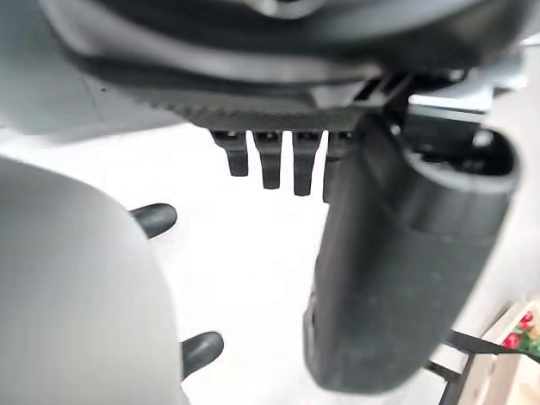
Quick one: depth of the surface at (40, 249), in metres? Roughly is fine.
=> 0.13
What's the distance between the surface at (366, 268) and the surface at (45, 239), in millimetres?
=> 157
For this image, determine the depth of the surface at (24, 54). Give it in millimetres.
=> 158
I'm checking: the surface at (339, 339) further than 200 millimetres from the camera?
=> No
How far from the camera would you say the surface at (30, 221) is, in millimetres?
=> 141
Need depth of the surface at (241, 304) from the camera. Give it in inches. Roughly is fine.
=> 27
